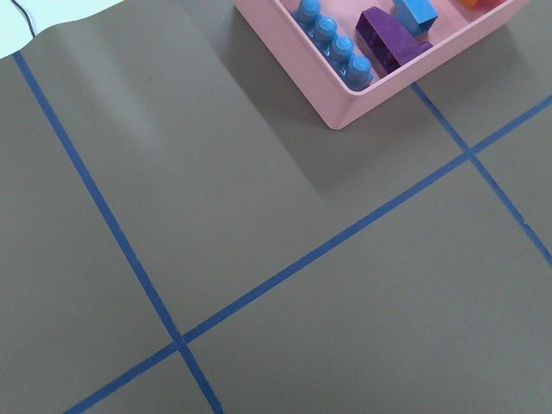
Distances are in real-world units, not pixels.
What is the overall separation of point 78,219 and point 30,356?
146mm

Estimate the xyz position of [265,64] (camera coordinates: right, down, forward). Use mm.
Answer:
(-14, -181, 502)

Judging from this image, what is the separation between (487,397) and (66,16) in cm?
77.0

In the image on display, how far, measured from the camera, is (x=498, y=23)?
1.665ft

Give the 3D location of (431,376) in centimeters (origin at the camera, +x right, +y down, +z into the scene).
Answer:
(16.4, 17.7, 42.4)

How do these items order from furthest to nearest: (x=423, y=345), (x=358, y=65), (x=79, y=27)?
(x=79, y=27) > (x=358, y=65) > (x=423, y=345)

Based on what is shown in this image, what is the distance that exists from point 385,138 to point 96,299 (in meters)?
0.376

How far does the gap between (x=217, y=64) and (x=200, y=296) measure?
0.923ft

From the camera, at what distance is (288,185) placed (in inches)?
18.32

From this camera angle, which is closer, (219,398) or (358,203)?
(219,398)

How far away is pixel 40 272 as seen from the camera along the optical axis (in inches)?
16.68

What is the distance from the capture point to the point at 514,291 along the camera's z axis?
45.3 centimetres

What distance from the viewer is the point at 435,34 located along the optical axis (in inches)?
20.74

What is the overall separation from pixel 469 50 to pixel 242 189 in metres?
0.354

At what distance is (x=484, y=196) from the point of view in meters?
0.478

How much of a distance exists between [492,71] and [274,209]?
1.120 ft

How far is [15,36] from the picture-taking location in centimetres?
60.3

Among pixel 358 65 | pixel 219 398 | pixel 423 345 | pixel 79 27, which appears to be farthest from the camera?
pixel 79 27

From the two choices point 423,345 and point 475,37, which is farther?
point 475,37

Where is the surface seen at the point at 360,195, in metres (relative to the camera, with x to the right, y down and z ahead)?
(0.098, -0.016, 0.468)

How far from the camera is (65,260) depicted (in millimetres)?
428

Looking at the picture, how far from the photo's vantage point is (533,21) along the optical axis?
545 millimetres
